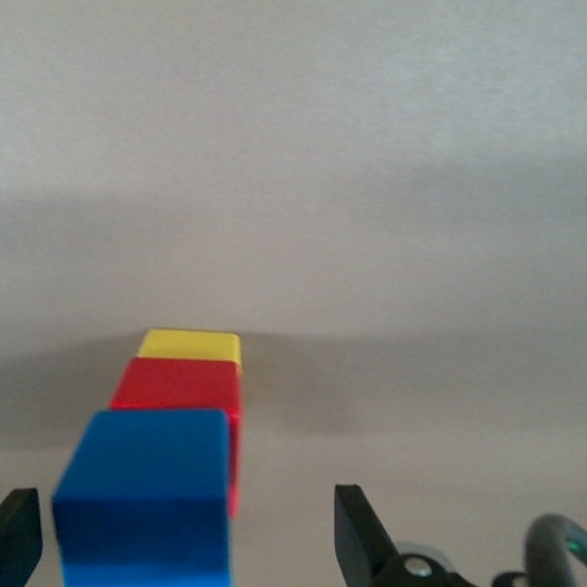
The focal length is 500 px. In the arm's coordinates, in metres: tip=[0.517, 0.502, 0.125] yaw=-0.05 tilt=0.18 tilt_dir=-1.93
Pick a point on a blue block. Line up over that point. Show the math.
Blue block: at (141, 520)
Spot straight below the gripper: (187, 494)
Offset right in the image ≈ -0.009 m
Offset up in the image ≈ 0.010 m (measured in the arm's xy plane; from this camera angle, the point appears below the landing spot)
Image right, in the arm's axes = (cos(yaw), sin(yaw)) = (cos(-0.05), sin(-0.05)) = (0.999, -0.050)
Image up, in the arm's axes = (-sin(yaw), cos(yaw)) = (0.050, 0.999)
Move = offset right × image right + offset up × image up = -0.009 × (0.999, -0.050) + 0.010 × (0.050, 0.999) = (-0.008, 0.010) m
Target = tip + move = (0.517, 0.502) + (-0.008, 0.010) = (0.509, 0.512) m
Length of the move = √((-0.008)² + 0.010²) = 0.013 m
Lined up to begin with (within 0.02 m)? 0.013 < 0.02, so yes
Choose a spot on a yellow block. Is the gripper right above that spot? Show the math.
Yellow block: at (160, 343)
Spot straight below the gripper: (187, 494)
Offset right in the image ≈ -0.024 m
Offset up in the image ≈ 0.016 m
Image right, in the arm's axes = (cos(yaw), sin(yaw)) = (cos(-0.05), sin(-0.05)) = (0.999, -0.050)
Image up, in the arm's axes = (-sin(yaw), cos(yaw)) = (0.050, 0.999)
Move = offset right × image right + offset up × image up = -0.024 × (0.999, -0.050) + 0.016 × (0.050, 0.999) = (-0.023, 0.017) m
Target = tip + move = (0.517, 0.502) + (-0.023, 0.017) = (0.494, 0.519) m
Length of the move = √((-0.023)² + 0.017²) = 0.029 m
Lined up (within 0.02 m)? 0.029 ≥ 0.02, so no
